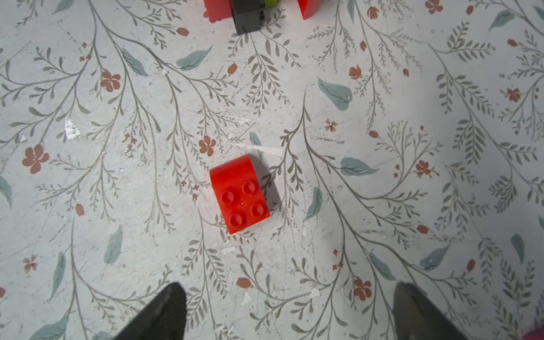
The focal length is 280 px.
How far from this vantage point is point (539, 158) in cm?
23.6

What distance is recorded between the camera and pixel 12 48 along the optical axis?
22.0 centimetres

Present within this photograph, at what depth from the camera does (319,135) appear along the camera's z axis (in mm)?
229

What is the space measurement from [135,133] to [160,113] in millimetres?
23

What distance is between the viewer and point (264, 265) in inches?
8.84

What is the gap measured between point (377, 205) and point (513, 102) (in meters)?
0.162

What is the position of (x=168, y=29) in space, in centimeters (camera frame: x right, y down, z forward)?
(-8.4, -10.8, 22.6)

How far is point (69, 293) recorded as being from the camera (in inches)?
8.60

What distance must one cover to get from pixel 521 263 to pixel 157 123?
1.071ft

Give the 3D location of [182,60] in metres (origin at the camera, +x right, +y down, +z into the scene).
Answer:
(-0.072, -0.084, 0.226)

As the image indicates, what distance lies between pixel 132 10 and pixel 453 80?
0.926ft

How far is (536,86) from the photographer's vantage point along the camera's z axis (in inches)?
9.37

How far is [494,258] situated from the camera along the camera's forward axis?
0.761 ft

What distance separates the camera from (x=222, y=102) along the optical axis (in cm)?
22.6

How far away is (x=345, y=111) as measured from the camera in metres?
0.230

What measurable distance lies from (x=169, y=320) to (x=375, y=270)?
0.601 ft

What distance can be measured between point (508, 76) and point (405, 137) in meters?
0.120

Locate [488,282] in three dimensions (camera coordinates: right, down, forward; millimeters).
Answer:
(186, 88, 231)
